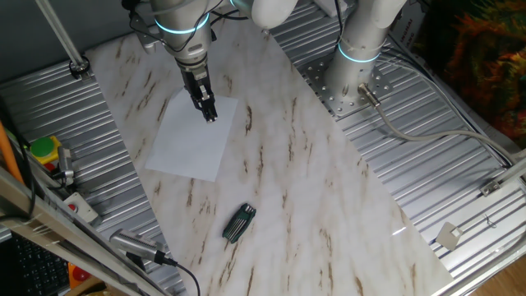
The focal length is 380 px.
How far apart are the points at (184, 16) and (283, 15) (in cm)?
17.0
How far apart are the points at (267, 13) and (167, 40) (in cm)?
20.9
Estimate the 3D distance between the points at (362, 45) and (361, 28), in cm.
5.7
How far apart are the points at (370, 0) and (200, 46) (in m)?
0.437
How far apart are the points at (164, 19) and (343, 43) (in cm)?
57.7
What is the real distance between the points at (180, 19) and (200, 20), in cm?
4.3
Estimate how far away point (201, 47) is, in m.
0.739
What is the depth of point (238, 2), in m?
0.647
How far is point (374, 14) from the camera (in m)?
0.926
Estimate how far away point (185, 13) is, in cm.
64.9
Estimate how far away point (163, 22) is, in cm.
67.2
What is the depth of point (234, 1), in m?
0.654
